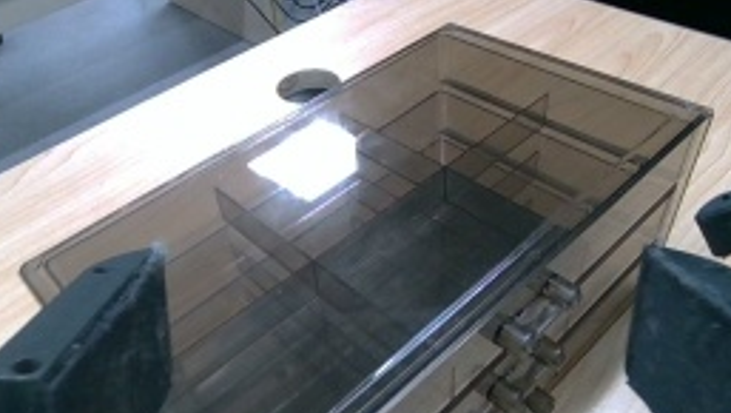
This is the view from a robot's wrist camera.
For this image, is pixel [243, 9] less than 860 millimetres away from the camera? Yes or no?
No.
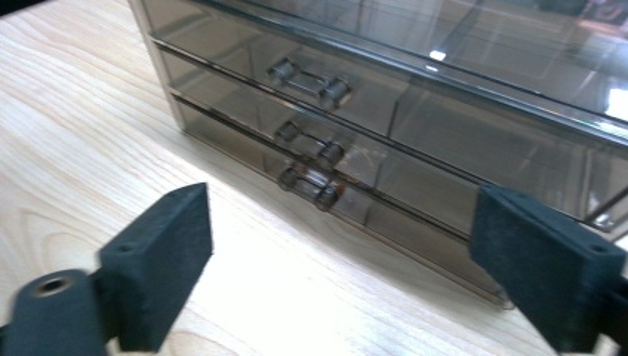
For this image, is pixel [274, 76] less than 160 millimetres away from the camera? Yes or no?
Yes.
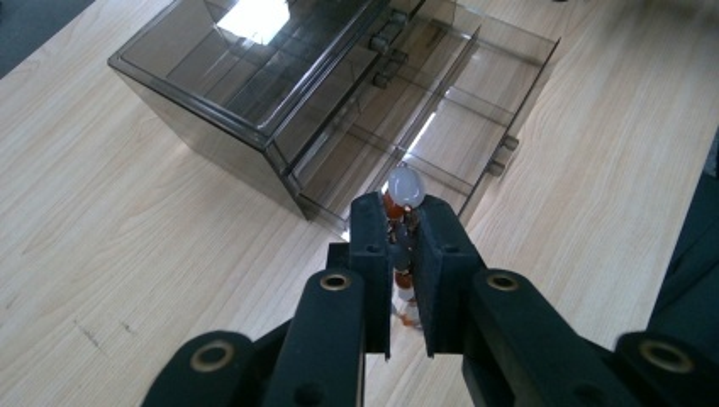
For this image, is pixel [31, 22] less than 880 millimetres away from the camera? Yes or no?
No.
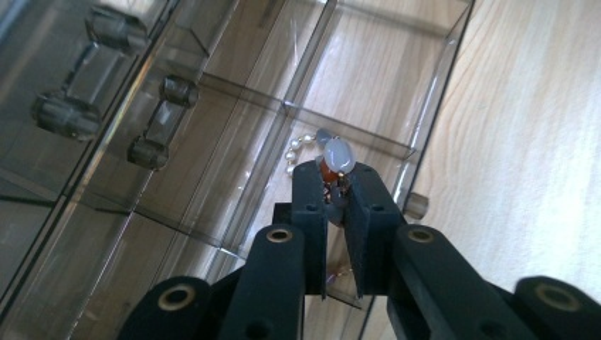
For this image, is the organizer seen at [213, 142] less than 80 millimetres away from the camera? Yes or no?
No.
